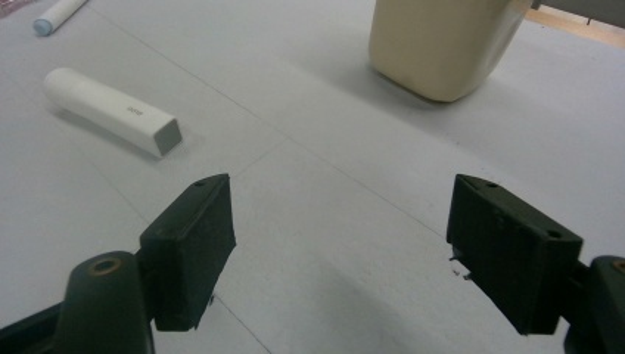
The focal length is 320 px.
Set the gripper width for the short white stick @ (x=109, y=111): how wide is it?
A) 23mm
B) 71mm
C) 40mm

A) 23mm

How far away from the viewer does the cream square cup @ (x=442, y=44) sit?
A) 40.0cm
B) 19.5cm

B) 19.5cm

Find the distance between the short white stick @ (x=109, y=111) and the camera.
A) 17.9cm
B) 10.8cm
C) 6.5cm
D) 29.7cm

A) 17.9cm

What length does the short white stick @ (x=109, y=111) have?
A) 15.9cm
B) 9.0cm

B) 9.0cm

